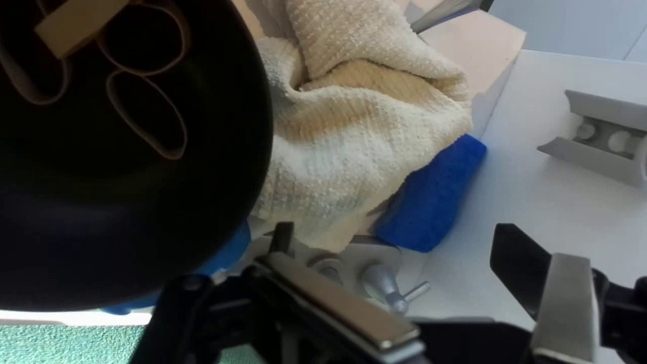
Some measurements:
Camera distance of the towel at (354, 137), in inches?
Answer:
Approximately 8.8 in.
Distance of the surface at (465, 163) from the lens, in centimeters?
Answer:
Approximately 29.6 cm.
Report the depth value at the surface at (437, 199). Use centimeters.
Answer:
Approximately 30.0 cm.
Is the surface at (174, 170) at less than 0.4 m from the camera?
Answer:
Yes.
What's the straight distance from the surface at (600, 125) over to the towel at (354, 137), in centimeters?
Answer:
Approximately 15.9 cm.
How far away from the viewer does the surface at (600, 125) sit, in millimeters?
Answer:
Approximately 237 mm.
